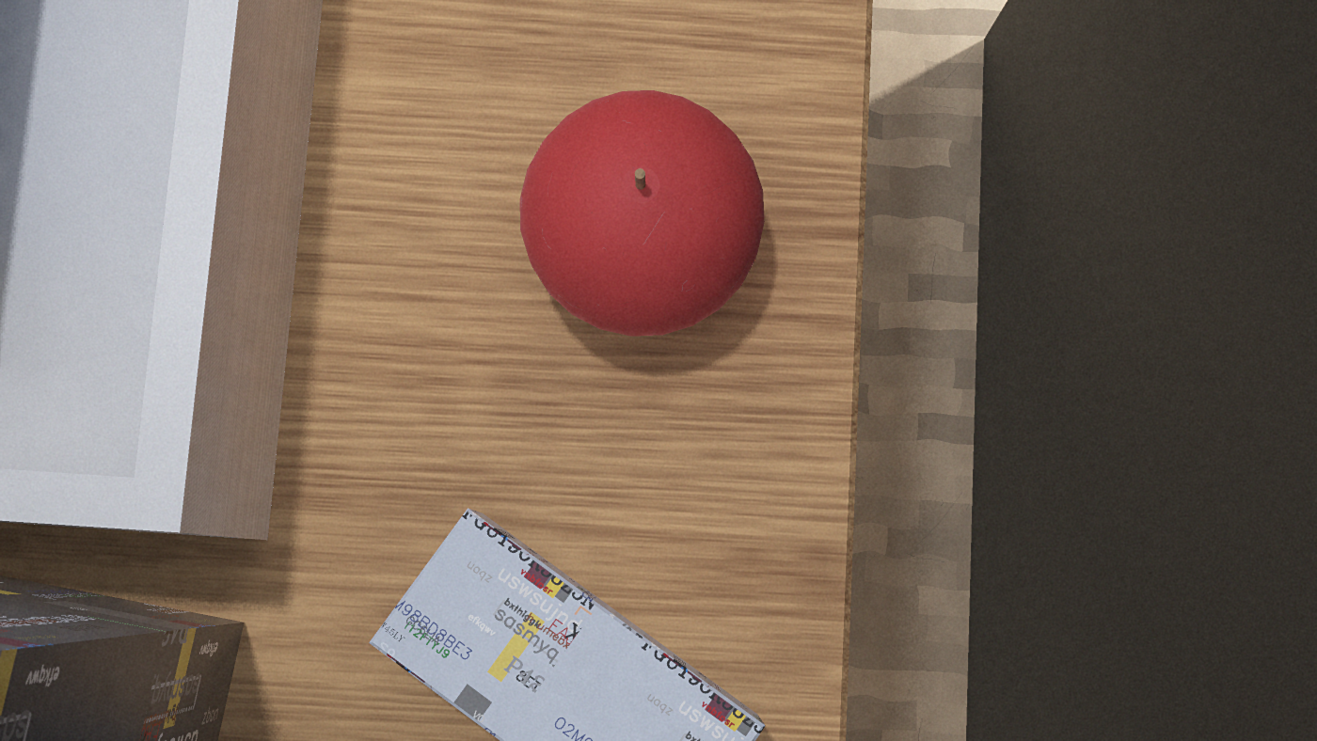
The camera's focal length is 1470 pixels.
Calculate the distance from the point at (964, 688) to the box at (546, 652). 0.930 m
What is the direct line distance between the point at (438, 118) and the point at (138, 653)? 0.176 m
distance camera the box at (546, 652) 0.371 m
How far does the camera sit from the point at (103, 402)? 0.410 m
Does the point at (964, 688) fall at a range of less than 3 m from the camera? yes
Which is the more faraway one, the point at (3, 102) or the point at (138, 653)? the point at (3, 102)
